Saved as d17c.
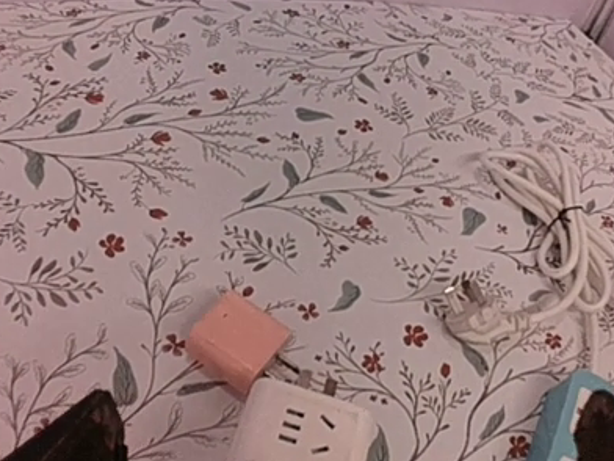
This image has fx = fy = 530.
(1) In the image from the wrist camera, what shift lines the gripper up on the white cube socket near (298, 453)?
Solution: 2.1 cm to the left and 10.7 cm down in the gripper's own frame.
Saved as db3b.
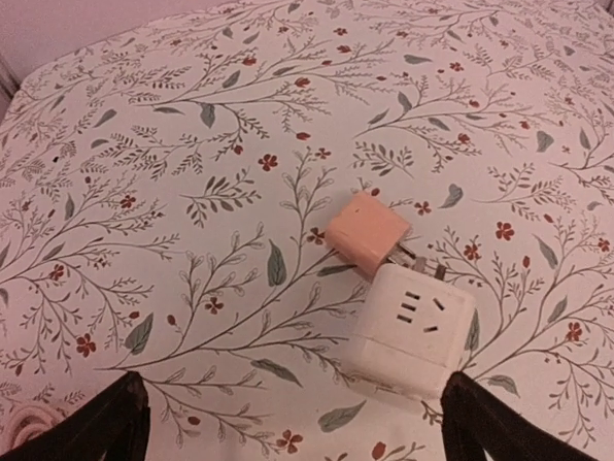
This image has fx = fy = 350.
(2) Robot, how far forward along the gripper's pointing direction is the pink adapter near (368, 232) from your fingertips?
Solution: Looks like 13.3 cm.
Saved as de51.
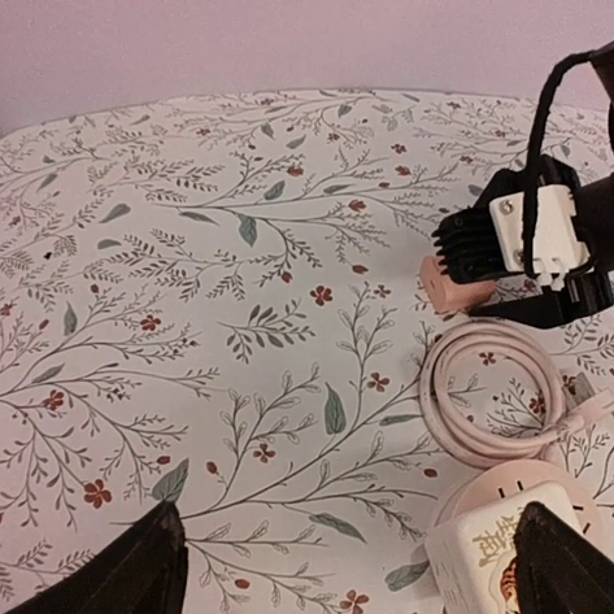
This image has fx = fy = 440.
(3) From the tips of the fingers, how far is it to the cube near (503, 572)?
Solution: About 9.6 cm from the cube near (503, 572).
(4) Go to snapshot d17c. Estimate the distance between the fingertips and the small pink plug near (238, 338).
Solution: Something like 18.2 cm.
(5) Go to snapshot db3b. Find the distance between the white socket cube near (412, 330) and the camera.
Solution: Maybe 15.7 cm.
